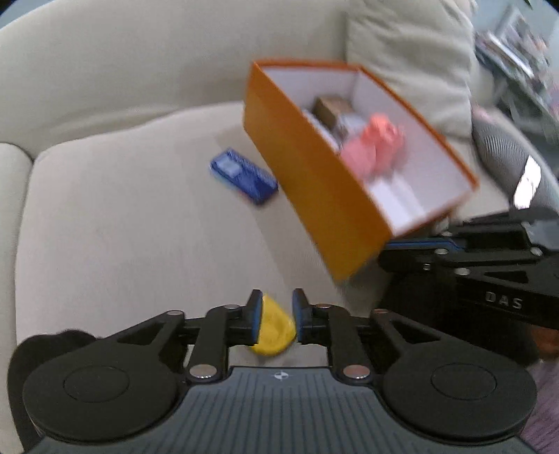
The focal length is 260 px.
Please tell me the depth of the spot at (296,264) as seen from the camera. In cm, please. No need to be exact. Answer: 28cm
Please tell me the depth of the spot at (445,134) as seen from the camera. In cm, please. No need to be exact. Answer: 49cm
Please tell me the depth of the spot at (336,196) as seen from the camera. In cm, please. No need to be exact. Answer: 24cm
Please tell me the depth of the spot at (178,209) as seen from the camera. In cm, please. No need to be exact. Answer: 29cm
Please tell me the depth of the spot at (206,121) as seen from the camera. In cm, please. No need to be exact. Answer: 39cm
